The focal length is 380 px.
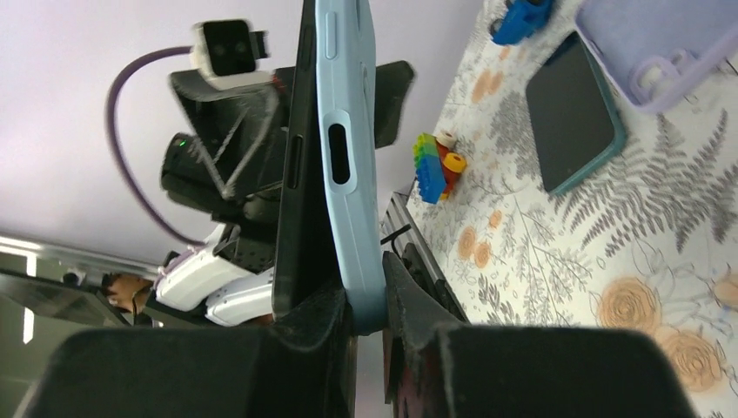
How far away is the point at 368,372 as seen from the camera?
651mm

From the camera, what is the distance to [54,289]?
25.37 inches

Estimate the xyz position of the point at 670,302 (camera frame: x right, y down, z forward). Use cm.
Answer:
(15.8, 4.7, 19.8)

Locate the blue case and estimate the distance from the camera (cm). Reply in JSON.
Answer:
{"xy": [349, 131], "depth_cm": 11.2}

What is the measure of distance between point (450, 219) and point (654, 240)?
0.928 ft

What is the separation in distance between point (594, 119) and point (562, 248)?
0.320 feet

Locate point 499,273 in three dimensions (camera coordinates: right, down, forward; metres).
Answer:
(0.119, 0.057, 0.354)

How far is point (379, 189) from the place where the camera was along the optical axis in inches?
31.15

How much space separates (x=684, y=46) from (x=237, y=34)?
31.5cm

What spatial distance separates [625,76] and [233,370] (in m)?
0.316

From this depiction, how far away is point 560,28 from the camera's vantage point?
0.362 m

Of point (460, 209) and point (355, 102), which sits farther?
point (460, 209)

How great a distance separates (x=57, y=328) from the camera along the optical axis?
8.601ft

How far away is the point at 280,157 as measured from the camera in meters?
0.230

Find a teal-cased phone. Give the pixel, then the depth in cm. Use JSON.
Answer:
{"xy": [575, 113], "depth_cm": 29.4}

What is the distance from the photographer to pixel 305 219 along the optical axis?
0.128 m

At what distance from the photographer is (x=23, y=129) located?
0.665m

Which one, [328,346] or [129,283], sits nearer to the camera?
[328,346]

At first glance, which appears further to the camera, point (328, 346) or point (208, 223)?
point (208, 223)
